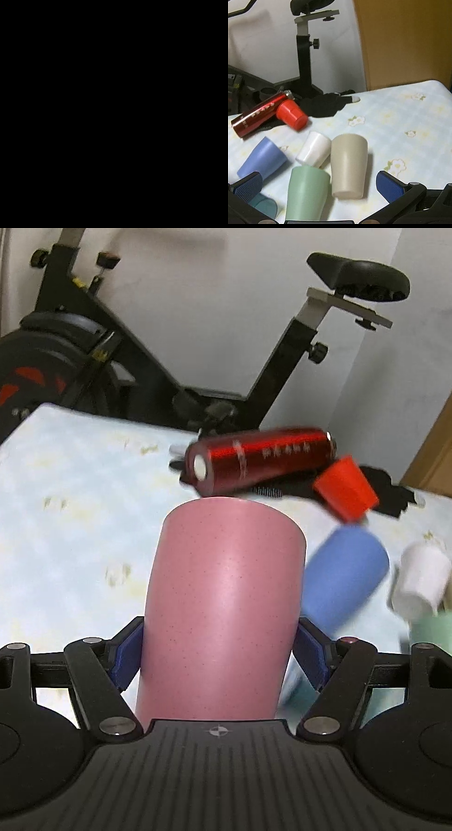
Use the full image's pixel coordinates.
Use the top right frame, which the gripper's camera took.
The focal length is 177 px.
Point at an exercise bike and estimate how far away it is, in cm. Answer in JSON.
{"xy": [252, 79], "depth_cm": 87.4}
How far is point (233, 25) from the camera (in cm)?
84.1
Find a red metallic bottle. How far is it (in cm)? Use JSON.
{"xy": [261, 114], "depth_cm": 48.9}
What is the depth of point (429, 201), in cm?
7.8
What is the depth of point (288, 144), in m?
0.45
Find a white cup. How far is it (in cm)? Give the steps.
Pixel: (314, 149)
Endpoints: (303, 144), (327, 158)
Size in pixels = sqrt((327 - 303)**2 + (158 - 144)**2) = 28 px
Actual size ~ 5.4 cm
Depth = focal length * actual size / size in pixels = 177 * 5.4 / 28 = 34.1 cm
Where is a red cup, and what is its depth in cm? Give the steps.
Pixel: (292, 115)
Endpoints: (280, 104), (304, 128)
Size in pixels = sqrt((304 - 280)**2 + (128 - 104)**2) = 34 px
Actual size ~ 9.1 cm
Depth = focal length * actual size / size in pixels = 177 * 9.1 / 34 = 47.4 cm
